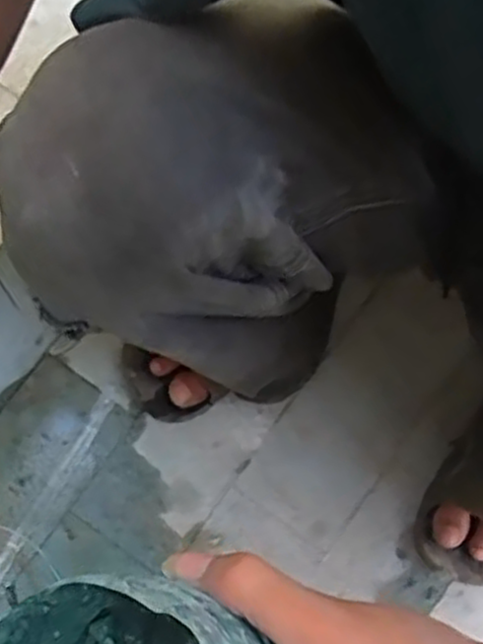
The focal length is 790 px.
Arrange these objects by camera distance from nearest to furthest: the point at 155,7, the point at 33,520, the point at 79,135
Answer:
the point at 79,135 < the point at 155,7 < the point at 33,520

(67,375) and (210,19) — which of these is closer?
(210,19)

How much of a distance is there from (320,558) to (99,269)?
438mm

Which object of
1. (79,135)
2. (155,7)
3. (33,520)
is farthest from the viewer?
(33,520)

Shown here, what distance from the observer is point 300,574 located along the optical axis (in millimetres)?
665

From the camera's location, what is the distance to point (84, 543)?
660 mm

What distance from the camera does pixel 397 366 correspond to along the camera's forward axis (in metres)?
0.723

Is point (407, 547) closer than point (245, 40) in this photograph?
No

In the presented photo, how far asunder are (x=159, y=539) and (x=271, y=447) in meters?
0.127

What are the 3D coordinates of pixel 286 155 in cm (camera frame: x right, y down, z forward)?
(1.8, -6.8, 33.8)

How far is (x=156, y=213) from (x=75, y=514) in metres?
0.435

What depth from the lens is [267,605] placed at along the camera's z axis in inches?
9.62

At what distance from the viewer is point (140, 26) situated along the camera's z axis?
0.328m

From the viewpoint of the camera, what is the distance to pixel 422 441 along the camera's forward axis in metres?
0.705

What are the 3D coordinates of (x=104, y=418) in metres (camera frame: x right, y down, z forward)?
(-0.119, 0.084, 0.679)

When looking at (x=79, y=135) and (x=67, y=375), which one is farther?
(x=67, y=375)

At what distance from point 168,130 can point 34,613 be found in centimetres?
17.6

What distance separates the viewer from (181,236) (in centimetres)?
30.0

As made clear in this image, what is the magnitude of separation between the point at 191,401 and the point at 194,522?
0.105m

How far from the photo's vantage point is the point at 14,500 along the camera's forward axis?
65.3 centimetres

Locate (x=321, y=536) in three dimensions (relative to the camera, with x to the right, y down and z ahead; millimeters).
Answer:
(70, 186, 668)

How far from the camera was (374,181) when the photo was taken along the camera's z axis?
424mm

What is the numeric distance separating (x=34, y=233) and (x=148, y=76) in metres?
0.073
